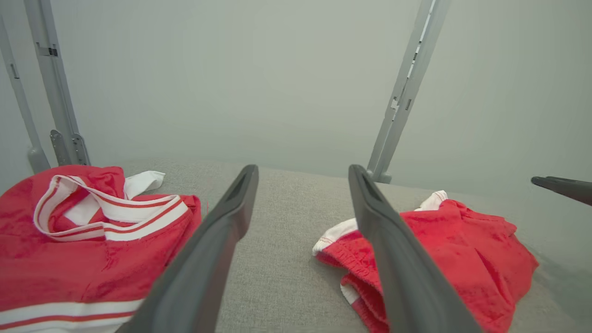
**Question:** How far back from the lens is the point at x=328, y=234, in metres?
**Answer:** 0.255 metres from the camera.

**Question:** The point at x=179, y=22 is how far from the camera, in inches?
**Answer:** Roughly 23.2 inches.

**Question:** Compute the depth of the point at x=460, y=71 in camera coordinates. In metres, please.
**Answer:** Somewhere near 0.660 metres.

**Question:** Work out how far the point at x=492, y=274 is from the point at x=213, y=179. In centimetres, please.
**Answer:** That's roughly 39.4 centimetres.

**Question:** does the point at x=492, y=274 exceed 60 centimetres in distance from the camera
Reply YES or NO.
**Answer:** NO.

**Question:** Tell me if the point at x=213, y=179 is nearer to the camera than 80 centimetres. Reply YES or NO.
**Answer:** YES.

